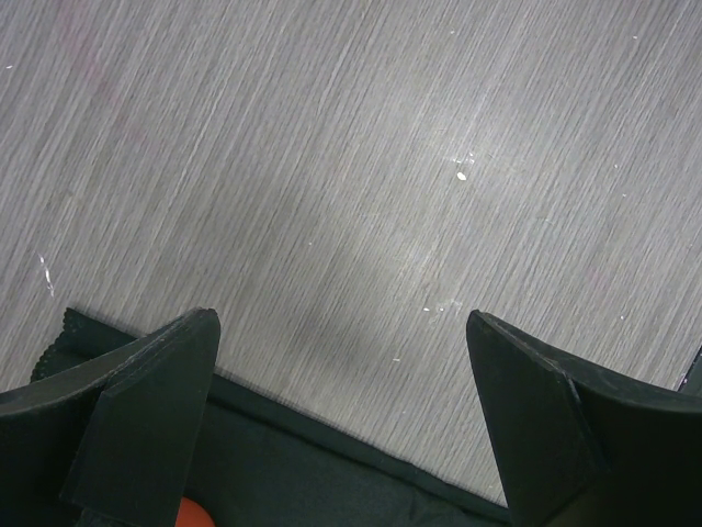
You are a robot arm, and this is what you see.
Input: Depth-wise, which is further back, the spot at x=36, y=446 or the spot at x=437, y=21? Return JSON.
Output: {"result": "spot at x=437, y=21"}
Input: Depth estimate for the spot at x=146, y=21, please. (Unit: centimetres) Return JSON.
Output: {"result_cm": 23.1}
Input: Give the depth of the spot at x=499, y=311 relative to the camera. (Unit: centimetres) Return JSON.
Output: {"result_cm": 25.9}
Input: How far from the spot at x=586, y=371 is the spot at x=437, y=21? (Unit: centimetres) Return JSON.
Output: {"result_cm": 22.4}
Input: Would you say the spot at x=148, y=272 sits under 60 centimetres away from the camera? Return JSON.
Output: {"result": true}
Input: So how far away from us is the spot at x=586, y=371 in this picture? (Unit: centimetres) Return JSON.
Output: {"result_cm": 9.0}
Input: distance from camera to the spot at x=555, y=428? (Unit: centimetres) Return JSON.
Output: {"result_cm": 8.7}
